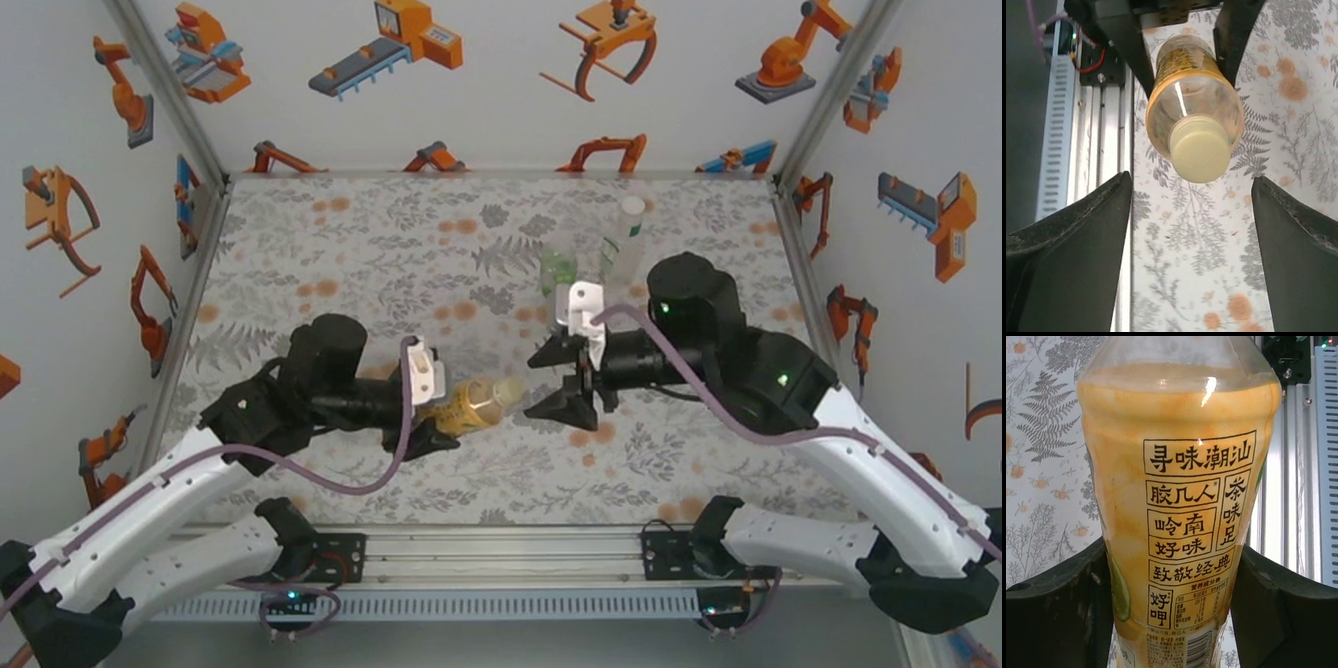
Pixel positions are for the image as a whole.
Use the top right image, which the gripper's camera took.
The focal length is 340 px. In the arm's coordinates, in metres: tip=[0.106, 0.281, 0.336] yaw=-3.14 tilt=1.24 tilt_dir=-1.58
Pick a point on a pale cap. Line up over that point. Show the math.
Pale cap: pixel (1199, 150)
Where the gripper would land: (1185, 240)
Offset right in the image ≈ 0.003 m
Offset up in the image ≈ 0.018 m
Image right, in the arm's axes = (cos(yaw), sin(yaw)) = (cos(-3.14), sin(-3.14)) = (-1.000, -0.002)
Image up, in the arm's axes = (-sin(yaw), cos(yaw)) = (0.002, -1.000)
Move = offset right × image right + offset up × image up = 0.003 × (-1.000, -0.002) + 0.018 × (0.002, -1.000) = (-0.003, -0.018) m
New position = tip + move = (0.106, 0.281) + (-0.003, -0.018) = (0.103, 0.263) m
Length of the move = √((-0.003)² + (-0.018)²) = 0.018 m
Lined up before the move (within 0.02 m)? 0.018 < 0.02, so yes
